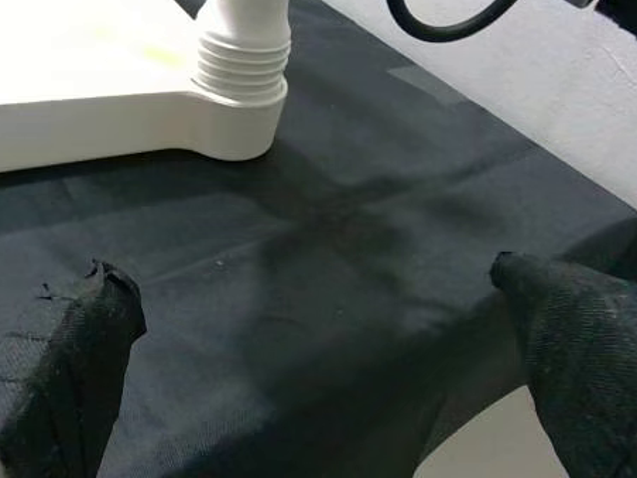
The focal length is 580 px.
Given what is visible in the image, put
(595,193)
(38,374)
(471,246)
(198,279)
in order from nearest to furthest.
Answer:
(38,374), (198,279), (471,246), (595,193)

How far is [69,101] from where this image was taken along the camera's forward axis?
9.89 inches

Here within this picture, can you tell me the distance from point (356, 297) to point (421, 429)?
0.07 meters

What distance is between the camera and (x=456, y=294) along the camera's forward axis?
0.888 feet

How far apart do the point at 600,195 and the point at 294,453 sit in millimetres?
276

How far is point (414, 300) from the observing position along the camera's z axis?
10.22 inches

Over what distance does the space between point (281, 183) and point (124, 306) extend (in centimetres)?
21.0

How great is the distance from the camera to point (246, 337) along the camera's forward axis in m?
0.22

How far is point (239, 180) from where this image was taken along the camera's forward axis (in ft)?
0.96

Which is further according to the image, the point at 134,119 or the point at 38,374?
the point at 134,119

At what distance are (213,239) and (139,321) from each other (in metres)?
0.15

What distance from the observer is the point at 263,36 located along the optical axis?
275 mm

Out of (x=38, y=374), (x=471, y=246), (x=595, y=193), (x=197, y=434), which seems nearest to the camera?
(x=38, y=374)

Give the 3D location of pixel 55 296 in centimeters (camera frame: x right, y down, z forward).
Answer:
(-3.9, 0.9, 8.3)

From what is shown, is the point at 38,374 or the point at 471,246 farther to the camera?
the point at 471,246

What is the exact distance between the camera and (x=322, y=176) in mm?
318

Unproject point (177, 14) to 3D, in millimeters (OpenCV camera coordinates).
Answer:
(-89, -141, 353)

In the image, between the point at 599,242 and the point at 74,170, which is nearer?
the point at 74,170

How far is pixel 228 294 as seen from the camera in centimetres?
23.3

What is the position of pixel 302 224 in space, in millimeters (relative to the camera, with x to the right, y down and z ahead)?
(-8, -7, 281)

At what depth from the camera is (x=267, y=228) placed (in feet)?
0.89

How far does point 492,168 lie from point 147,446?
0.912 ft

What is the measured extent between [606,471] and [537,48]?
1.303 ft
